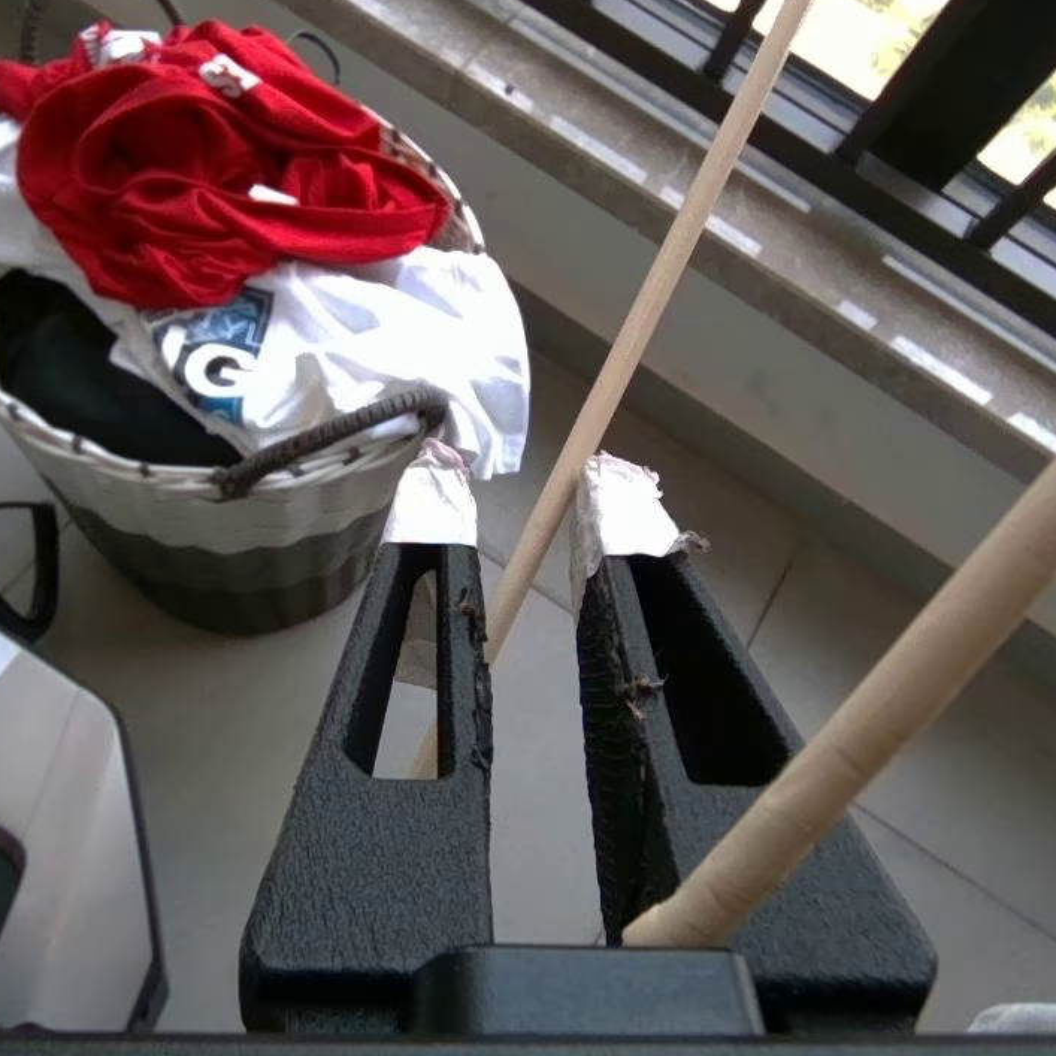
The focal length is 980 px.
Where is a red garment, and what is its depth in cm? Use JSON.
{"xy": [156, 142], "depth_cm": 57.2}
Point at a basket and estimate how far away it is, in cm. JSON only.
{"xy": [241, 542], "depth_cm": 65.2}
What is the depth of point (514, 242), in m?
0.941
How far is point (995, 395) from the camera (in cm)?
78.9
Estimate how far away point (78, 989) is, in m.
0.547
